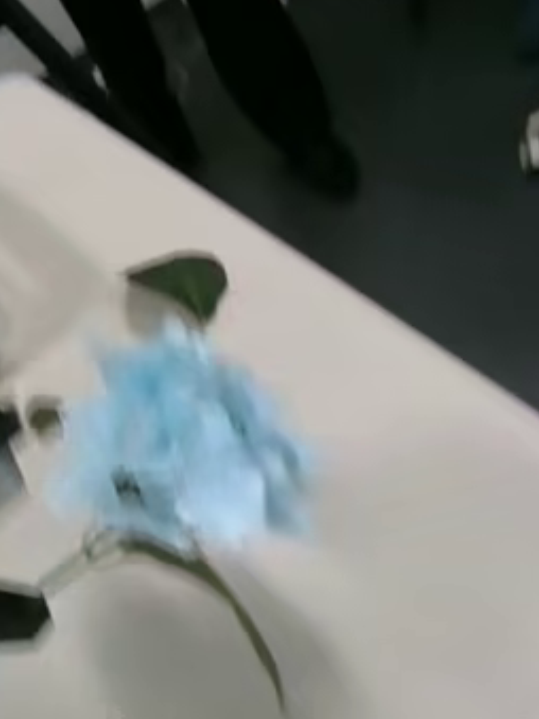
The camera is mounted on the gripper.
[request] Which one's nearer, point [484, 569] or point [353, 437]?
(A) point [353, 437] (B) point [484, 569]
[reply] (B) point [484, 569]
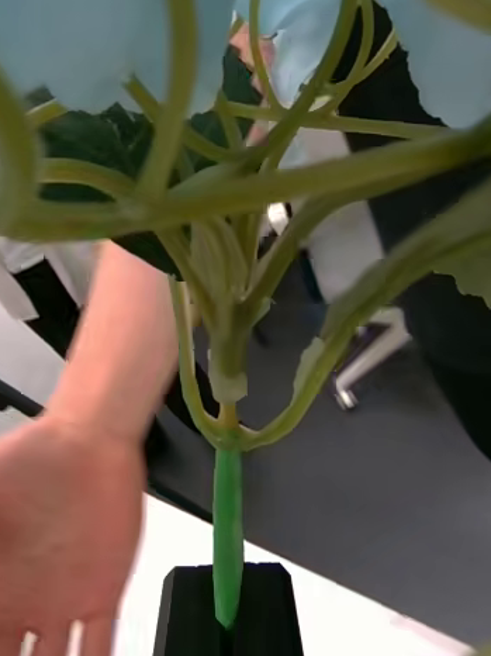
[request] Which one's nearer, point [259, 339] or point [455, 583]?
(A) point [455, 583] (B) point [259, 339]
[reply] (A) point [455, 583]
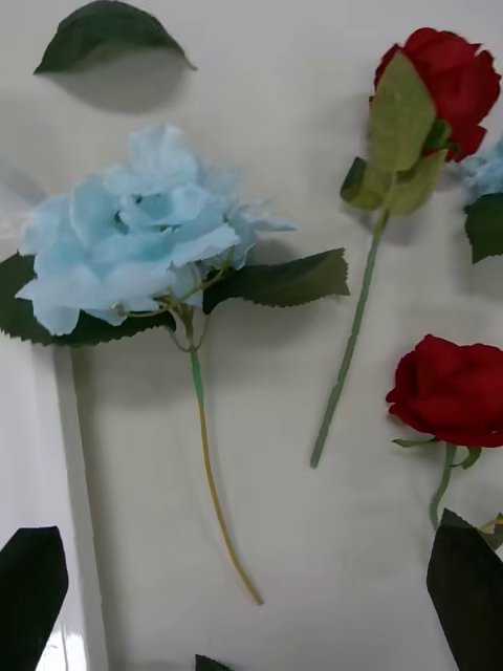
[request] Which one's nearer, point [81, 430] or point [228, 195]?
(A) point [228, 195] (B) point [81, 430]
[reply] (A) point [228, 195]
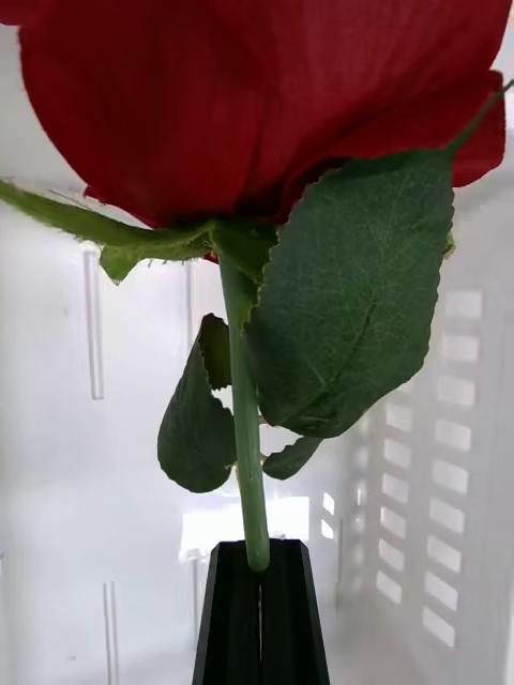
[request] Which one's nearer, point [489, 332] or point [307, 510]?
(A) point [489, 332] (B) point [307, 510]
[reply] (A) point [489, 332]
